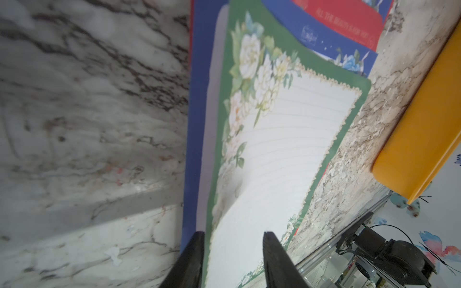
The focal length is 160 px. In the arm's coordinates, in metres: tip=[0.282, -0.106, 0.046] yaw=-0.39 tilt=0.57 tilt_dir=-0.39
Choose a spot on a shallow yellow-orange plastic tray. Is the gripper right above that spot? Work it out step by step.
Shallow yellow-orange plastic tray: pixel (423, 141)
Spot straight below the gripper: (213, 209)
Error right in the picture ≈ 0.350 m
Error up in the picture ≈ -0.024 m (as if seen from straight overhead; perspective puts the point's pixel above the landing spot)
Picture right, in the arm's axes = (cos(yaw), sin(yaw)) = (cos(-0.39), sin(-0.39)) = (0.925, -0.380)
Picture up, in the arm's axes = (-sin(yaw), cos(yaw)) = (0.380, 0.925)
Move = error right × picture right + error up × picture up = 0.350 × (0.925, -0.380) + (-0.024) × (0.380, 0.925) = (0.315, -0.155) m
Goal = tip + move = (0.282, -0.106) + (0.315, -0.155) = (0.597, -0.261) m
Length of the move = √(0.315² + (-0.155)²) = 0.351 m
Lined up (within 0.02 m)? 0.351 ≥ 0.02, so no
